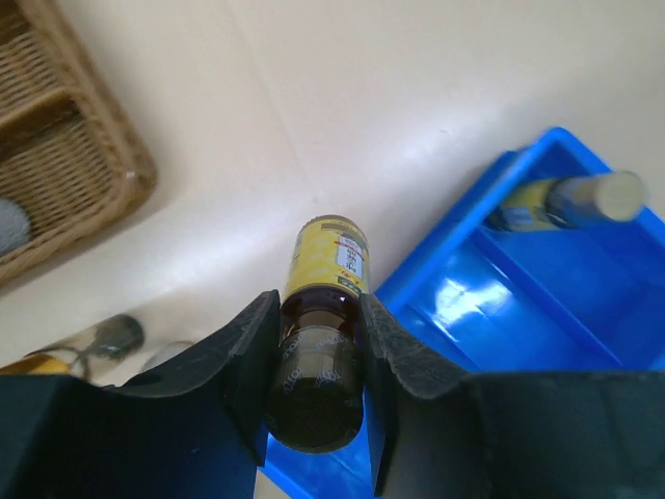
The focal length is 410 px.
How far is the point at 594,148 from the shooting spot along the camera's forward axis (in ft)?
1.24

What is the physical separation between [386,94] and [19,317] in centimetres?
40.1

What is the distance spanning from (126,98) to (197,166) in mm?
88

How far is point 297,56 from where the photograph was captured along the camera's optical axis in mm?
363

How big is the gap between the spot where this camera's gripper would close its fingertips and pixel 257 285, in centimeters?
24.3

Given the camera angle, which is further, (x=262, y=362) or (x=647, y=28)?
(x=647, y=28)

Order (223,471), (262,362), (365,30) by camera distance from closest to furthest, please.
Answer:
(223,471) < (262,362) < (365,30)

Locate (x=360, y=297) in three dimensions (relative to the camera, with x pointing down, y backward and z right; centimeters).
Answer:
(1.4, -13.4, 0.8)

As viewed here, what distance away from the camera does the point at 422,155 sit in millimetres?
374

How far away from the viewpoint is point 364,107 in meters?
0.37

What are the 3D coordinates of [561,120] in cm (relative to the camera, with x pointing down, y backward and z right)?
(-12.6, -37.5, 21.1)

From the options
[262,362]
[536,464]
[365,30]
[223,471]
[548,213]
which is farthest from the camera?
[365,30]

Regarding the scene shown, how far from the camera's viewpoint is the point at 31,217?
14.40 inches

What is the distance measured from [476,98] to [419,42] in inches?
2.86

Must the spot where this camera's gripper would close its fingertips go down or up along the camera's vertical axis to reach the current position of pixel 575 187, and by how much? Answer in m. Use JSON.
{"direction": "up", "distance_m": 0.058}

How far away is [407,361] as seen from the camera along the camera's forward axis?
0.275 ft

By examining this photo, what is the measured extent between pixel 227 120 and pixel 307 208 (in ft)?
0.35

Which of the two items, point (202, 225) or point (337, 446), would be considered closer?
point (337, 446)

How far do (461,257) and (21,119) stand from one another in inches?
15.17

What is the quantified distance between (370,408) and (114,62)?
38.8 centimetres

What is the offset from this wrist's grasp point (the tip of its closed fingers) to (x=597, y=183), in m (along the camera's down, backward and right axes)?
(-0.057, -0.081, 0.156)

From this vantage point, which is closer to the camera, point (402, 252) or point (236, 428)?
point (236, 428)

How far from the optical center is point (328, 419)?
0.367 feet

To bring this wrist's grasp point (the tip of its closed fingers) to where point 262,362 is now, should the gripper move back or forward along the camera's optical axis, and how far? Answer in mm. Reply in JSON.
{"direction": "back", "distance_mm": 39}

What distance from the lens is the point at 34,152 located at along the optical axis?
0.36 meters

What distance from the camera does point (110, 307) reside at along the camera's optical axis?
14.99 inches

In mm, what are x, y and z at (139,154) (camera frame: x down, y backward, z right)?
(-85, -341, -165)
